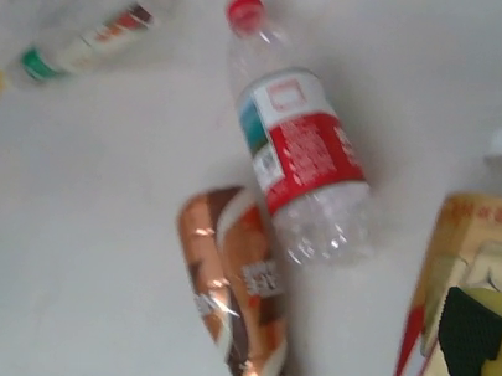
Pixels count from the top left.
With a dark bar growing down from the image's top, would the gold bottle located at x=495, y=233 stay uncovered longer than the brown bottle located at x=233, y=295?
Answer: No.
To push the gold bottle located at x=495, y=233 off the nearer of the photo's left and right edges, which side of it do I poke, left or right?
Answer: Left.
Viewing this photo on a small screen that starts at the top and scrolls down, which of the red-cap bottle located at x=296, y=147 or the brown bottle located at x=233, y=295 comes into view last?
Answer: The brown bottle.
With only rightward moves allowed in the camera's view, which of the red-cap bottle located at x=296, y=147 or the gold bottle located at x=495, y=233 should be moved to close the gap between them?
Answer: The red-cap bottle.
